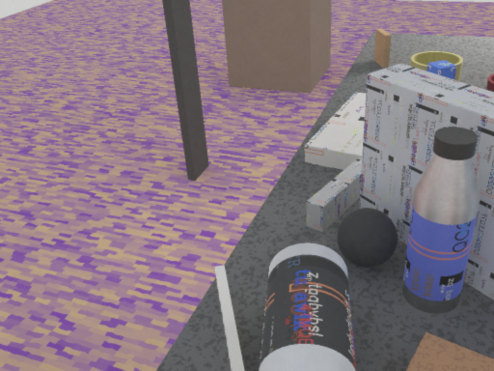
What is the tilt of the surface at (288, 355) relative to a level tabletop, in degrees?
Around 20°
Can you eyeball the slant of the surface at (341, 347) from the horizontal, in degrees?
Around 42°
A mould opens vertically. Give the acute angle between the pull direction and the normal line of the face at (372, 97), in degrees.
Around 90°
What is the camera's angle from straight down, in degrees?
Around 58°
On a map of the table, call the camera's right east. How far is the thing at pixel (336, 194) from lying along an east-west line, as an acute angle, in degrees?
Around 51°
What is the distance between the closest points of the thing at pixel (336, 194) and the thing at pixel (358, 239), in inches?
Around 1.3 inches
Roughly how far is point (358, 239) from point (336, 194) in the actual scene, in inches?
Around 3.6 inches
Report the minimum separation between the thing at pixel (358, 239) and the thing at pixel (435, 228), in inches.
Around 0.7 inches
